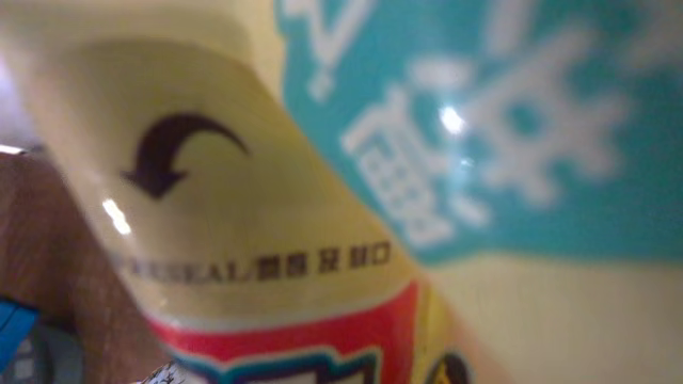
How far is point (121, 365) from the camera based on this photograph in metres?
0.327

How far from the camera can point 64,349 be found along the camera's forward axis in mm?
371

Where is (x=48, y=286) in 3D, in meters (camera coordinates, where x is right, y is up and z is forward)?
(-0.385, -0.127, 0.455)

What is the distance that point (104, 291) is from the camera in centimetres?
36.7

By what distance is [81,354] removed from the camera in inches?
14.82

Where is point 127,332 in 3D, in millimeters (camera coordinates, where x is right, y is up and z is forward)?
(-202, -136, 328)

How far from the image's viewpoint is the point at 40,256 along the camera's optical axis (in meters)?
0.489

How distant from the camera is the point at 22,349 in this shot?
1.163ft

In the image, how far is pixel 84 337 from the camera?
378mm

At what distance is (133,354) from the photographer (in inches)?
12.46

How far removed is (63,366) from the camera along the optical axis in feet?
1.196
